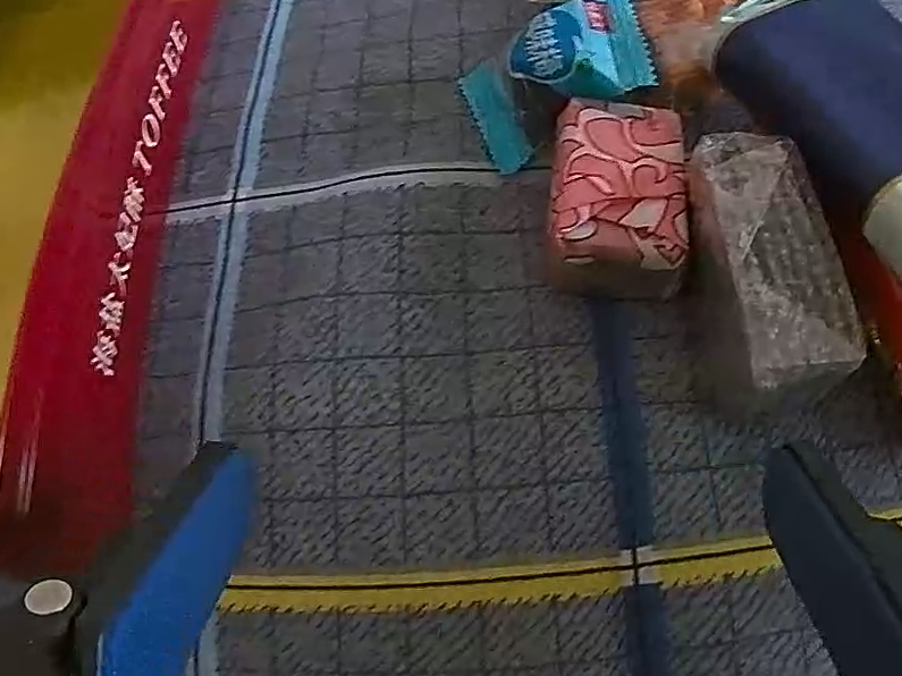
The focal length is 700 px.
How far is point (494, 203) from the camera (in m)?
0.188
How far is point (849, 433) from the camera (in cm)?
15.1
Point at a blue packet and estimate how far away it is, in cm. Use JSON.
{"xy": [581, 47], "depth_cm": 17.6}
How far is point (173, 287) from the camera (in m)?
0.181
